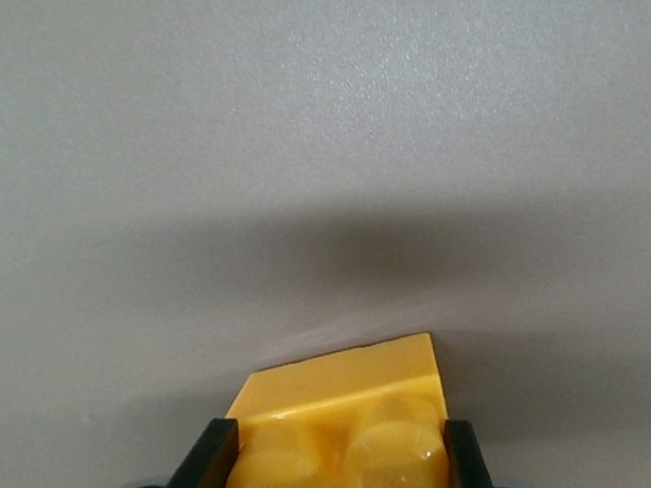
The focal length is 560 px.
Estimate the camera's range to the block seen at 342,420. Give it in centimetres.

15.6 centimetres

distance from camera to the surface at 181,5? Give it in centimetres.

18.1 centimetres

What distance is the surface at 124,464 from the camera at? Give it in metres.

0.213 metres

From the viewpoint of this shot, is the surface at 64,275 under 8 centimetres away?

no

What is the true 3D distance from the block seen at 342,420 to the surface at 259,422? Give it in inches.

0.9 inches

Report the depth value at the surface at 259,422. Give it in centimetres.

15.7 centimetres

